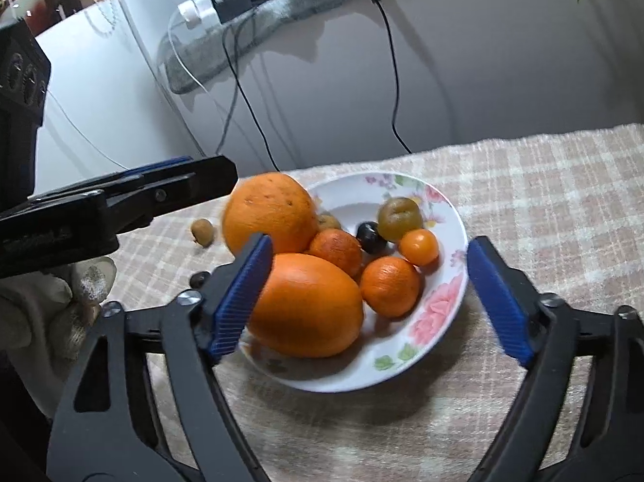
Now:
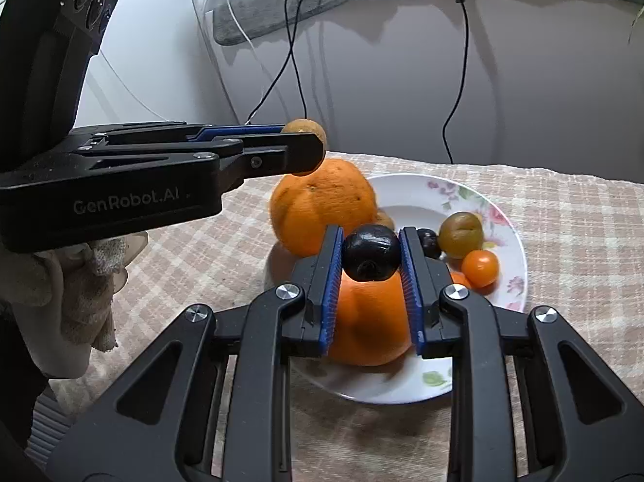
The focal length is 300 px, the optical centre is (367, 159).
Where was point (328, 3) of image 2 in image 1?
[261, 34]
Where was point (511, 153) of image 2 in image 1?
[466, 134]
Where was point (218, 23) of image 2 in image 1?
[171, 74]
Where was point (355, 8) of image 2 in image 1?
[286, 33]
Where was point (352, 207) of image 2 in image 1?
[286, 213]
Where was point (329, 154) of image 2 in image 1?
[286, 174]
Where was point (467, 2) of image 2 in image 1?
[385, 0]
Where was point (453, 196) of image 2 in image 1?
[391, 185]
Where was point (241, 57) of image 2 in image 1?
[199, 101]
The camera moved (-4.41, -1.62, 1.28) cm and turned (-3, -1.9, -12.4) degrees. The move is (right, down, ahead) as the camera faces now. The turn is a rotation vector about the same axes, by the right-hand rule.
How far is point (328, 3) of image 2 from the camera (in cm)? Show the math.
Match in image 1: (261, 34)
Lens distortion: too large to triangulate
Depth ≈ 38.6 cm
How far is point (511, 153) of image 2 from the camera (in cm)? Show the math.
Match in image 1: (466, 134)
Lens distortion: too large to triangulate
Depth ≈ 43.4 cm
